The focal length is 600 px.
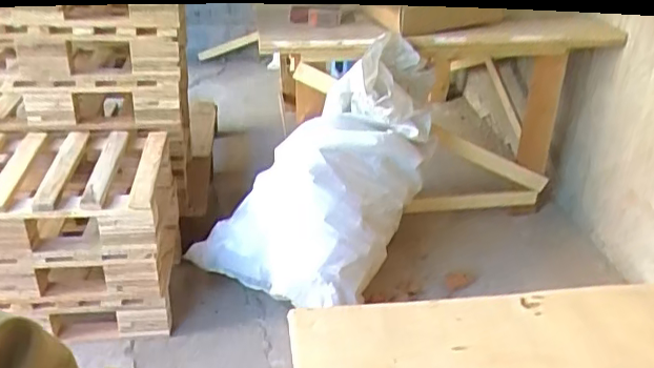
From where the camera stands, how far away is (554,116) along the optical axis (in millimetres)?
1948

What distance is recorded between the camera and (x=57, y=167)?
4.414 ft

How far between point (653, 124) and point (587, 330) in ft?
3.750

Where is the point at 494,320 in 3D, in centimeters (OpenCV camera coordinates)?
(18.3, 14.8, 65.0)

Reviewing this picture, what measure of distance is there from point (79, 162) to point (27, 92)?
0.222m

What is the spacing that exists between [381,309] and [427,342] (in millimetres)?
61

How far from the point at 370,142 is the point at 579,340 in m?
1.111

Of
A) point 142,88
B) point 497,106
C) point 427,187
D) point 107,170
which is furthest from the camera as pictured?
point 497,106

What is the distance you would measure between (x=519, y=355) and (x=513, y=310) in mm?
71

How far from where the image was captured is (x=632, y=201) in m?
1.698

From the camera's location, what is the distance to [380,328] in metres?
0.624

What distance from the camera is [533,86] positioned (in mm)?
1814

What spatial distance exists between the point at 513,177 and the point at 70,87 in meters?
1.407

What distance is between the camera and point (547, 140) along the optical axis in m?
2.010

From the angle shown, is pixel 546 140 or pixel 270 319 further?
pixel 546 140

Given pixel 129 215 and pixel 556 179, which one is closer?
pixel 129 215

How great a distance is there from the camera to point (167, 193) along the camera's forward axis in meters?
1.659

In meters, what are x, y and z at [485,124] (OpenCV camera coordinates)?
(0.760, -0.285, 2.869)

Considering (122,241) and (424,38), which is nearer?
(122,241)

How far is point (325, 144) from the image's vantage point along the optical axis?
5.566ft

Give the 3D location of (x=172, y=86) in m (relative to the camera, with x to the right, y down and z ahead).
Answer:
(-0.393, -0.248, 1.522)

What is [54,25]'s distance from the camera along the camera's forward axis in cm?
127.9

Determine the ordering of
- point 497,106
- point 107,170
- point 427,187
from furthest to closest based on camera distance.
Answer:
1. point 497,106
2. point 427,187
3. point 107,170
